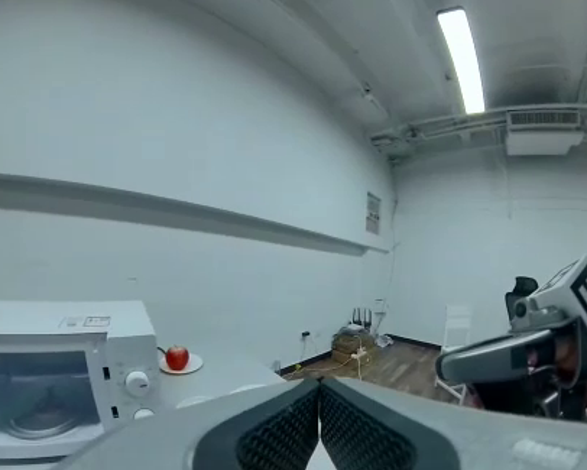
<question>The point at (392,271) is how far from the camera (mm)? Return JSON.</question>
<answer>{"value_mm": 3310}</answer>
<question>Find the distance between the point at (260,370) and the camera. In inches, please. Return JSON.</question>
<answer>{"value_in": 26.6}</answer>
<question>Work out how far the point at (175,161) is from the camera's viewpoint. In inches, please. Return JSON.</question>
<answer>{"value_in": 52.1}</answer>
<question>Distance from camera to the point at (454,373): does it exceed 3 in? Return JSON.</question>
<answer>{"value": true}</answer>
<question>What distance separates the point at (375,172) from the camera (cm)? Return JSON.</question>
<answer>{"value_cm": 313.8}</answer>
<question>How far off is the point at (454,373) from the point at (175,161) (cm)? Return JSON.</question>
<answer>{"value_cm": 159.5}</answer>
